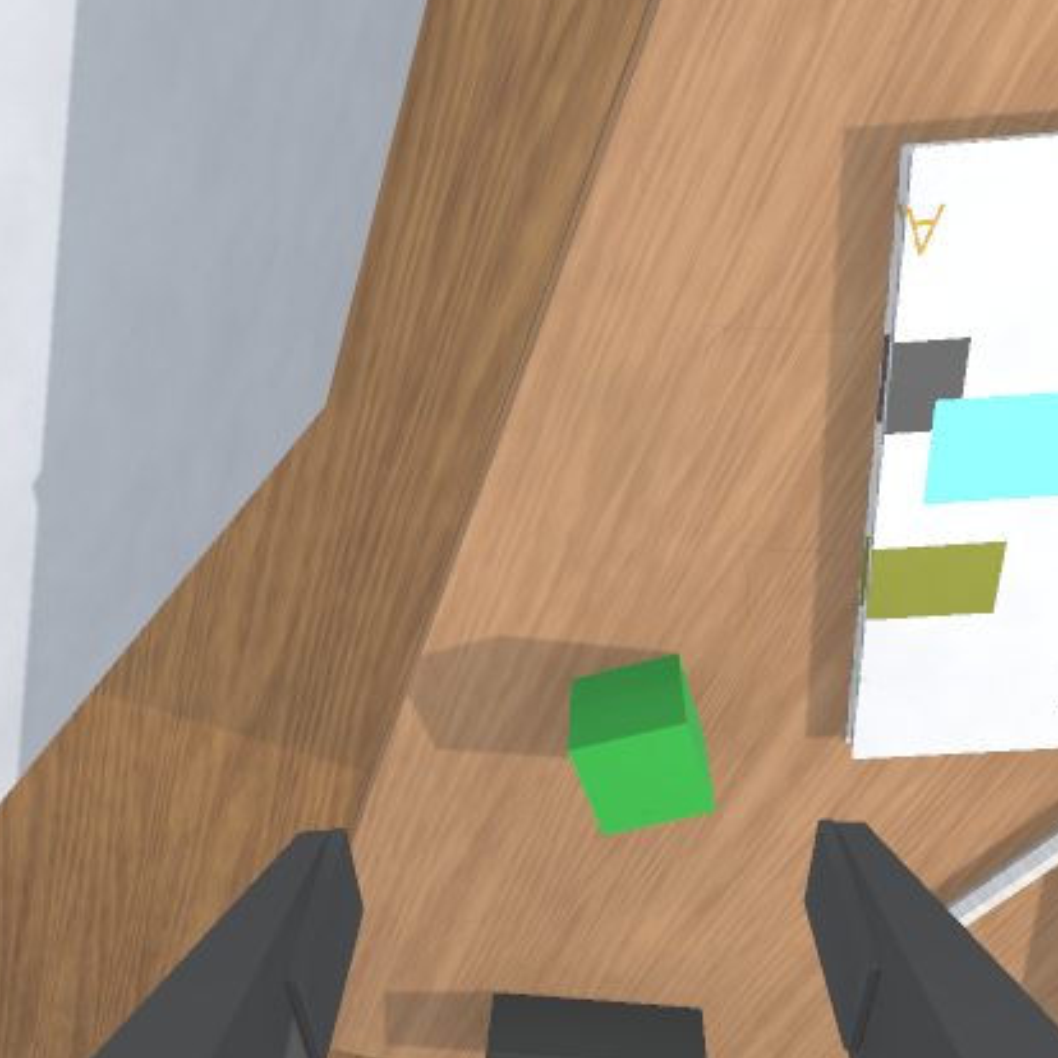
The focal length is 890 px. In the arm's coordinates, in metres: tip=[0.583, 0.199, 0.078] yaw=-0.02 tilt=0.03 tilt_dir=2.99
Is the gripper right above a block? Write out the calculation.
Block: pixel (640, 744)
Going straight down, the gripper lands at: (594, 449)
Error right in the image ≈ 0.013 m
Error up in the image ≈ -0.075 m
Image right, in the arm's axes = (cos(yaw), sin(yaw)) = (cos(-0.02), sin(-0.02)) = (1.000, -0.020)
Image up, in the arm's axes = (-sin(yaw), cos(yaw)) = (0.020, 1.000)
Move = error right × image right + error up × image up = 0.013 × (1.000, -0.020) + (-0.075) × (0.020, 1.000) = (0.011, -0.075) m
Target = tip + move = (0.583, 0.199) + (0.011, -0.075) = (0.594, 0.124) m
Length of the move = √(0.011² + (-0.075)²) = 0.076 m
Lined up (within 0.02 m)? 0.076 ≥ 0.02, so no
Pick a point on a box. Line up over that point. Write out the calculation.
Box: pixel (594, 1056)
Going straight down, the gripper lands at: (594, 449)
Error right in the image ≈ -0.001 m
Error up in the image ≈ -0.243 m
Image right, in the arm's axes = (cos(yaw), sin(yaw)) = (cos(-0.02), sin(-0.02)) = (1.000, -0.020)
Image up, in the arm's axes = (-sin(yaw), cos(yaw)) = (0.020, 1.000)
Move = error right × image right + error up × image up = -0.001 × (1.000, -0.020) + (-0.243) × (0.020, 1.000) = (-0.006, -0.243) m
Target = tip + move = (0.583, 0.199) + (-0.006, -0.243) = (0.577, -0.044) m
Length of the move = √((-0.006)² + (-0.243)²) = 0.243 m
Lined up before moving (within 0.02 m)? 0.243 ≥ 0.02, so no
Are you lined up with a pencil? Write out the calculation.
Pencil: pixel (1049, 852)
Going straight down, the gripper lands at: (594, 449)
Error right in the image ≈ 0.162 m
Error up in the image ≈ -0.147 m
Image right, in the arm's axes = (cos(yaw), sin(yaw)) = (cos(-0.02), sin(-0.02)) = (1.000, -0.020)
Image up, in the arm's axes = (-sin(yaw), cos(yaw)) = (0.020, 1.000)
Move = error right × image right + error up × image up = 0.162 × (1.000, -0.020) + (-0.147) × (0.020, 1.000) = (0.159, -0.150) m
Target = tip + move = (0.583, 0.199) + (0.159, -0.150) = (0.742, 0.049) m
Length of the move = √(0.159² + (-0.150)²) = 0.219 m
Lined up (within 0.02 m)? 0.219 ≥ 0.02, so no
